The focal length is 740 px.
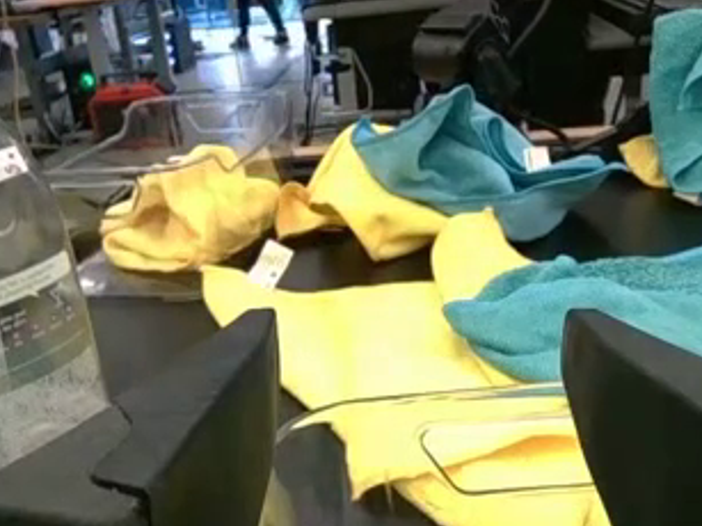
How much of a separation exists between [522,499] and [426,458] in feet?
0.152

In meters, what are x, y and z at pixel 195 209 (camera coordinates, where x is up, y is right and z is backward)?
(0.042, -0.120, -0.573)

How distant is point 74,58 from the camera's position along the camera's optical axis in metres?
4.749

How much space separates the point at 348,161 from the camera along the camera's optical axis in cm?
59.1

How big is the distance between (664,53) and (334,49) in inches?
25.02

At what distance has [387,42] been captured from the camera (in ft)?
3.697

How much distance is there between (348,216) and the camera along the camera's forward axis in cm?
56.3

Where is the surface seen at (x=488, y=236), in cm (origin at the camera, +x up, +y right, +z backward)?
(1.9, 9.7, -52.3)

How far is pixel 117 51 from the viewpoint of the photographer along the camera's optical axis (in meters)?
4.906

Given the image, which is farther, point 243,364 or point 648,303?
point 648,303

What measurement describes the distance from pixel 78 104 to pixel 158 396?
514.3 centimetres

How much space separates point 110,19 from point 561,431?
5087mm

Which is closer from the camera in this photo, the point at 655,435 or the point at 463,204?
the point at 655,435

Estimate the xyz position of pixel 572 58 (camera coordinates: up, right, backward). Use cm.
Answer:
(31.0, 33.5, -110.0)

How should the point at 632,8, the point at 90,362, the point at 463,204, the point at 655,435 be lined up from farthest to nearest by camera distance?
the point at 632,8 > the point at 463,204 > the point at 90,362 > the point at 655,435

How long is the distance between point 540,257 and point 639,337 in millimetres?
471

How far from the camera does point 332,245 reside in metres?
0.618

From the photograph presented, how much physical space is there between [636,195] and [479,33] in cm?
20.8

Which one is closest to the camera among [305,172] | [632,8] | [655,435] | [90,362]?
[655,435]

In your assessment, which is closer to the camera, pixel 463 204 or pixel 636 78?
pixel 463 204

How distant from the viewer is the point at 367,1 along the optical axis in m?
1.149

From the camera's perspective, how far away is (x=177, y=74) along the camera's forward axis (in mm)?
4869

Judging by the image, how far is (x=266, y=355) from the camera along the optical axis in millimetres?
94
